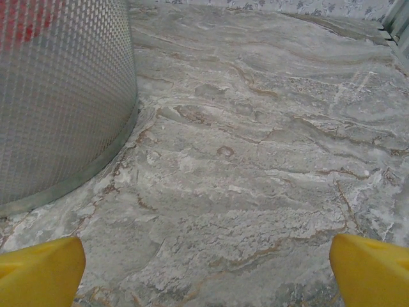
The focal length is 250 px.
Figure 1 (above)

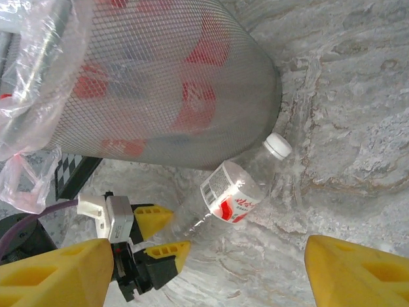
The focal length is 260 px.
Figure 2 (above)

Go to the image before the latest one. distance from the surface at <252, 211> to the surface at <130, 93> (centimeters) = 14
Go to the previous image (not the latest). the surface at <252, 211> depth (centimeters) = 19
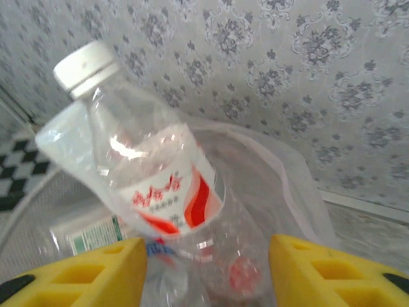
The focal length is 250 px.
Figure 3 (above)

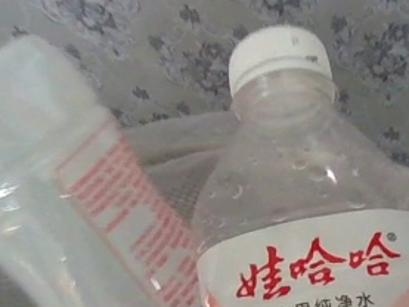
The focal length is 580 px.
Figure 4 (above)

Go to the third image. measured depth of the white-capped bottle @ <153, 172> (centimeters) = 14
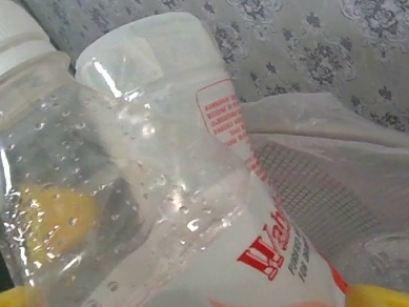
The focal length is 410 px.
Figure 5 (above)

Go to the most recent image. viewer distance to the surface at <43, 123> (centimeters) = 10
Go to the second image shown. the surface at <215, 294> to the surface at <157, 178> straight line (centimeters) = 24
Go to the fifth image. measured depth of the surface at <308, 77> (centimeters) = 39
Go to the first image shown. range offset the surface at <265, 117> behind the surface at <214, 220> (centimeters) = 6
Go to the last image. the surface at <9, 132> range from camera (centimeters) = 10
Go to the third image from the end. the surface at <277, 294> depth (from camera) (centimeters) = 8
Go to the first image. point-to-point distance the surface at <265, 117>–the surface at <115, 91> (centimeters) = 14
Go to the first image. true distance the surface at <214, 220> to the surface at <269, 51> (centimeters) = 23
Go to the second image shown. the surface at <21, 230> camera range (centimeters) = 26
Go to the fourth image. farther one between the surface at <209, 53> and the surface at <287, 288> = surface at <209, 53>
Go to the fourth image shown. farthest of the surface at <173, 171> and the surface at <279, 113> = surface at <173, 171>
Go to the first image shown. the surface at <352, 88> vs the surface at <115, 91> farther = surface at <352, 88>
